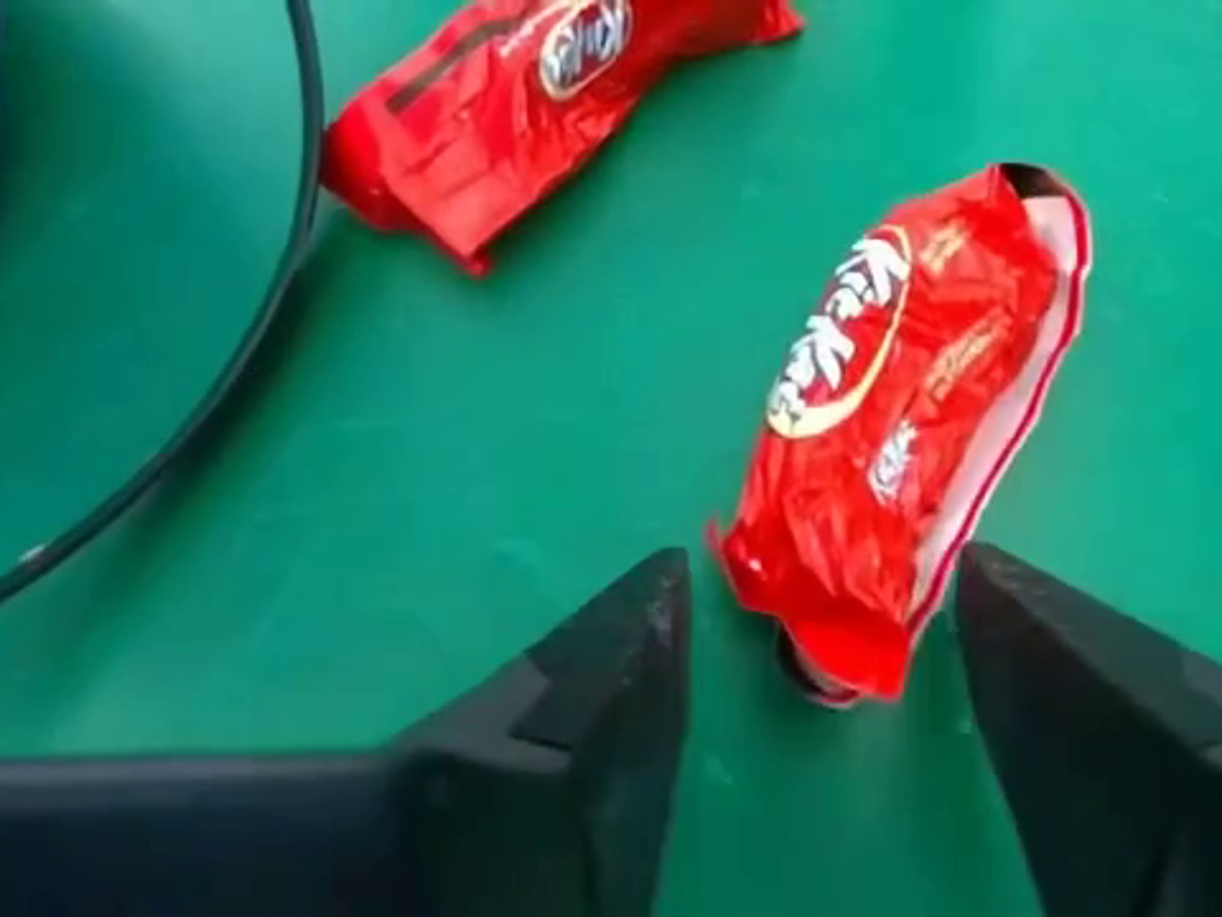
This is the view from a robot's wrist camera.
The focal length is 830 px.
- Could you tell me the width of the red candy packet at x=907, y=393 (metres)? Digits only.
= 0.034
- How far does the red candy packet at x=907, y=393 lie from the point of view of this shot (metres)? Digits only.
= 0.109
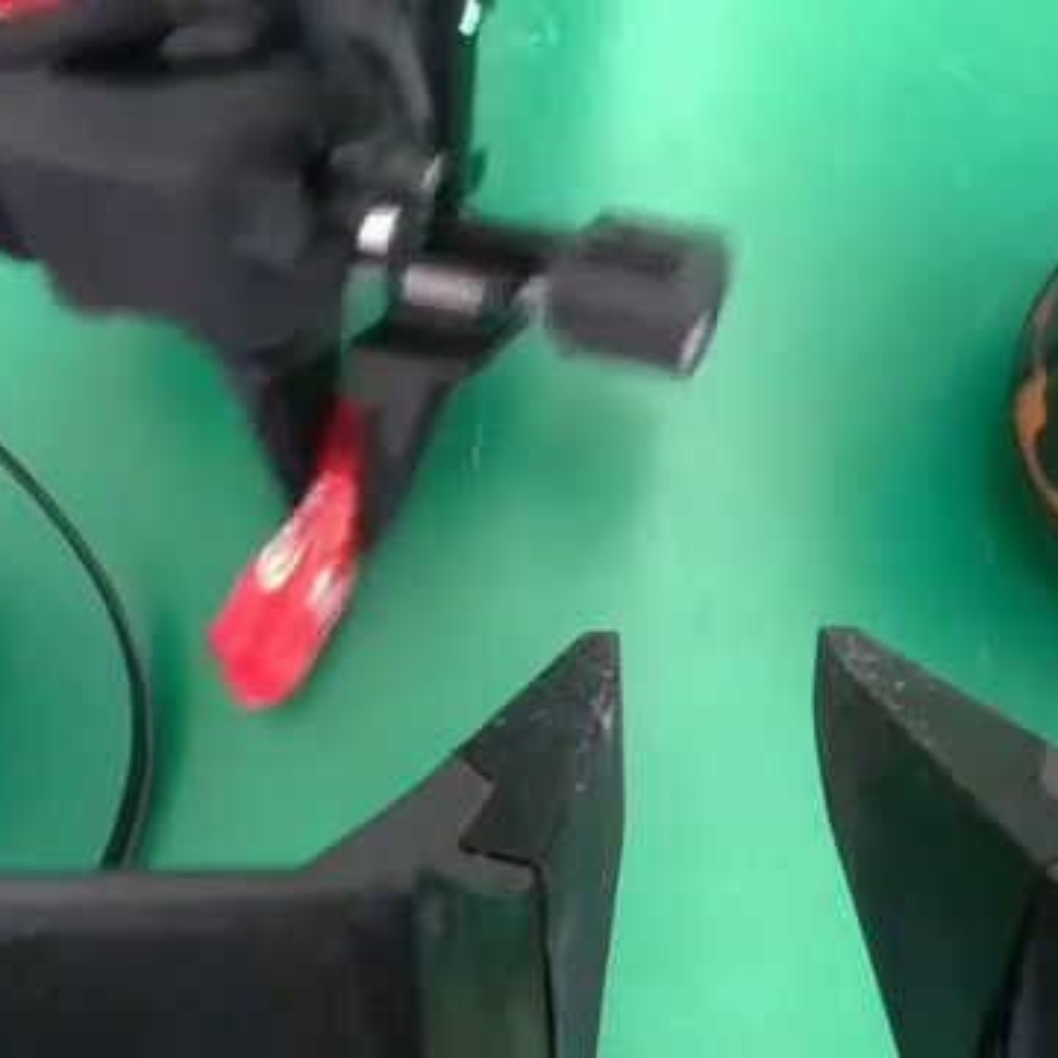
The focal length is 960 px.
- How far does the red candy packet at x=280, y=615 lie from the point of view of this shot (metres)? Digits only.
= 0.248
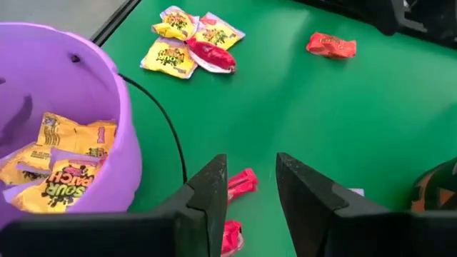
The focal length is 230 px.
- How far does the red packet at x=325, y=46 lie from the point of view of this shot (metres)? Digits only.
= 0.392
